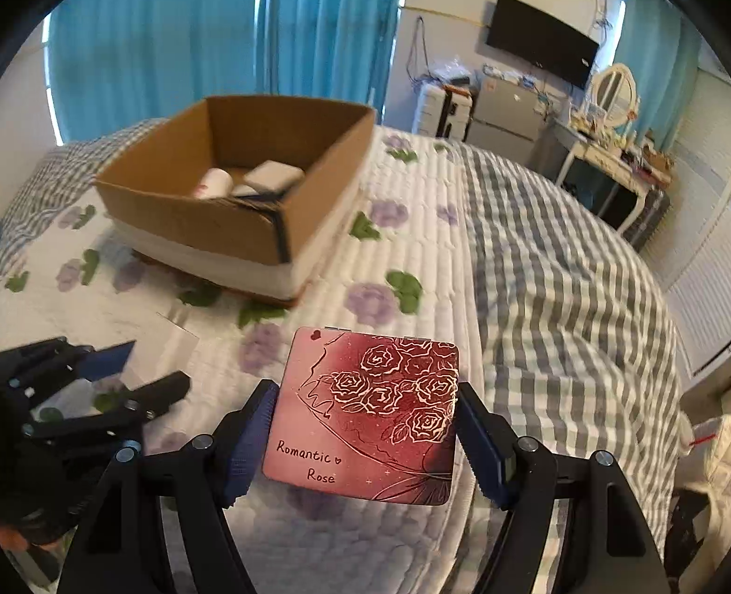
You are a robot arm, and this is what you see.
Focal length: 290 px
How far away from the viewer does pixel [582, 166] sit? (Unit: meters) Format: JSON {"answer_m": 1.456}
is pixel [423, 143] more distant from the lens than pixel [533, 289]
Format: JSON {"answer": true}
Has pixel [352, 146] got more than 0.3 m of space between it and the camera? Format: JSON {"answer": false}
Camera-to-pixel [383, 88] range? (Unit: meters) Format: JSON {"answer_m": 1.626}
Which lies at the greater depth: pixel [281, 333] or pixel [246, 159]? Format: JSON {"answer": "pixel [246, 159]"}
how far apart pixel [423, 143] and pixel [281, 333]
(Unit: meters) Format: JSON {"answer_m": 0.356}
